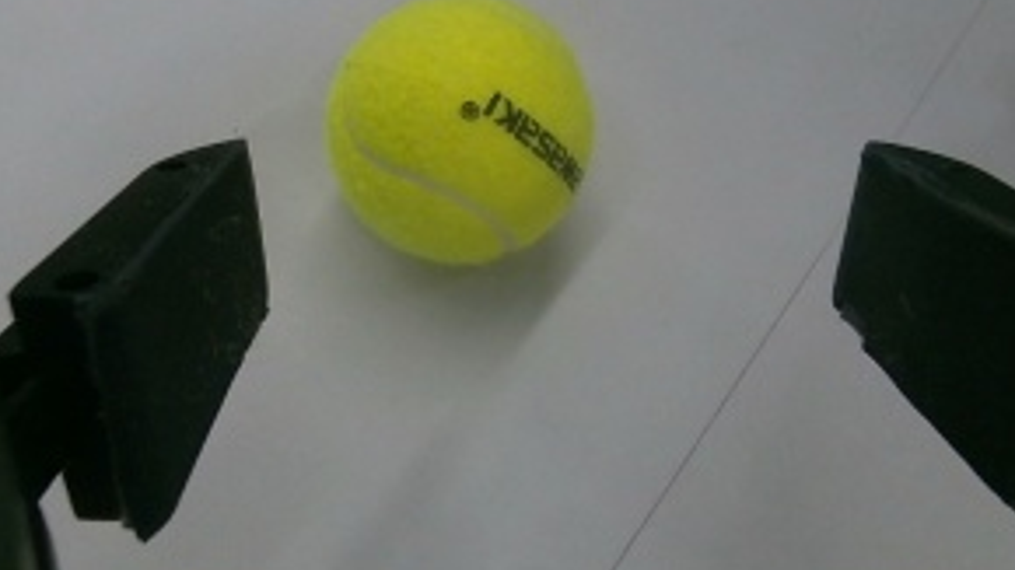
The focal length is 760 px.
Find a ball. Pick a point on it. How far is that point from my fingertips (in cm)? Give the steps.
Where the fingertips would meet: at (537, 219), depth ≈ 10.8 cm
Ball: at (463, 127), depth ≈ 16.2 cm
Ahead = object depth - fingertip depth = 16.2 - 10.8 = 5.4 cm
Right of the fingertips ≈ -1.3 cm
Down from the fingertips ≈ -2.2 cm
Straight-line distance = sqrt(ahead^2 + right^2 + down^2) = sqrt(5.4^2 + (-1.3)^2 + (-2.2)^2) = 6.0 cm
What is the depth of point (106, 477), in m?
0.075
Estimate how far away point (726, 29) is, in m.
0.272
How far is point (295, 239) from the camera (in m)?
0.207
